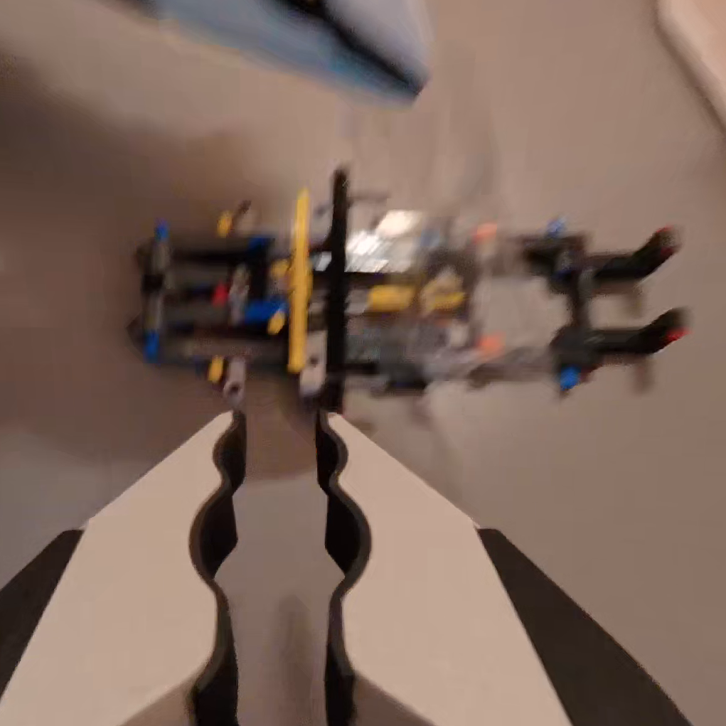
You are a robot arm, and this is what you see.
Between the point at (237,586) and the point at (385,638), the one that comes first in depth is the point at (385,638).
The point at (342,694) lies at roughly 68 mm from the camera.
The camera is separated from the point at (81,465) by 206 mm.
